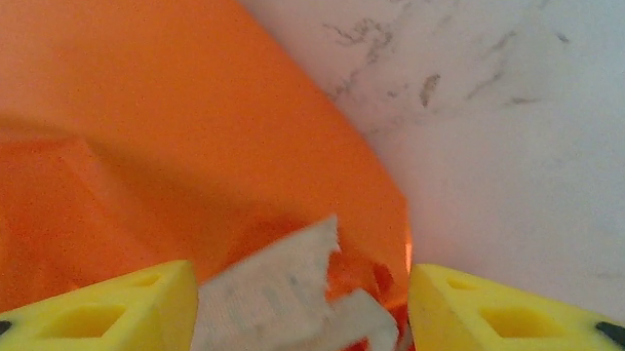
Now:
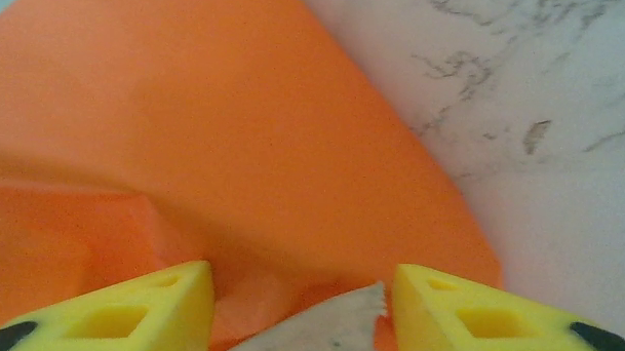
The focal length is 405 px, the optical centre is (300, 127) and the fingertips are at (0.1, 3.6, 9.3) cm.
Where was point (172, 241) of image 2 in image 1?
[113, 184]
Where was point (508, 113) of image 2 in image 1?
[407, 71]
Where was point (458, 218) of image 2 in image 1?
[371, 169]
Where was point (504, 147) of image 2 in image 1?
[404, 102]
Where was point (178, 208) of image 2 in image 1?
[116, 153]
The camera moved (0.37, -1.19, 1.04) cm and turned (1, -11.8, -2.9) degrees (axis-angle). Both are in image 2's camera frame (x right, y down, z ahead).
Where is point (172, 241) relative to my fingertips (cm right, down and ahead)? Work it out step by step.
In image 1: (113, 184)
Lens distortion: small
Without the rotation = (113, 184) rotated by (-1, 11.8, 2.9) degrees = (204, 180)
Shift in y = 180 - 241 = -61 px
Pixels from centre = 180 - 127 = 53 px
Depth = (focal length · move down - pixels from centre · move ahead) / shift = (405 · (-1.19) - 53 · 1.04) / (-61) = (-481.95 - 55.12) / (-61) = -537.07 / (-61) = 8.8 cm
Right of the camera = (x - centre x) · depth / focal length = (172 - 300) · 8.8 / 405 = -2.8 cm
Down from the camera = (y - centre y) · depth / focal length = (241 - 127) · 8.8 / 405 = 2.5 cm
Offset = (right, down, depth) - fingertips = (-2.8, 2.5, 8.8) - (0.1, 3.6, 9.3) = (-2.9, -1.1, -0.5) cm
Between the fingers? maybe
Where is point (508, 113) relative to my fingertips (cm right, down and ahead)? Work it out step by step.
In image 1: (407, 71)
Lens distortion: small
Without the rotation = (407, 71) rotated by (-1, 11.8, 2.9) degrees = (505, 82)
Shift in y = 82 - 113 = -31 px
Pixels from centre = 82 - 127 = -45 px
Depth = (focal length · move down - pixels from centre · move ahead) / shift = (405 · (-1.19) - (-45) · 1.04) / (-31) = (-481.95 - (-46.8)) / (-31) = -435.15 / (-31) = 14.0 cm
Right of the camera = (x - centre x) · depth / focal length = (508 - 300) · 14.0 / 405 = 7.2 cm
Down from the camera = (y - centre y) · depth / focal length = (113 - 127) · 14.0 / 405 = -0.5 cm
Offset = (right, down, depth) - fingertips = (7.2, -0.5, 14.0) - (0.1, 3.6, 9.3) = (7.1, -4.1, 4.7) cm
Between the fingers? no
